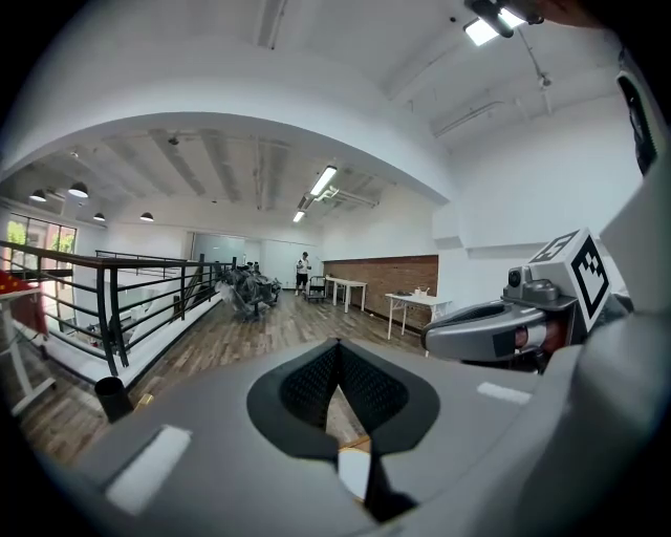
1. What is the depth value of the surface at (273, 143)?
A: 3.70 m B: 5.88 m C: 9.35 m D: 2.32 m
D: 2.32 m
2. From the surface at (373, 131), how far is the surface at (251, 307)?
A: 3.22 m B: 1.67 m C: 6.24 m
A: 3.22 m
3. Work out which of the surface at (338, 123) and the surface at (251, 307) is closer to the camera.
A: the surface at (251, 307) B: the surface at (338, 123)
B: the surface at (338, 123)
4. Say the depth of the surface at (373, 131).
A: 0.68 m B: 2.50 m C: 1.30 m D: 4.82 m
C: 1.30 m
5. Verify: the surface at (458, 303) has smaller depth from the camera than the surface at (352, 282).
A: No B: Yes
B: Yes
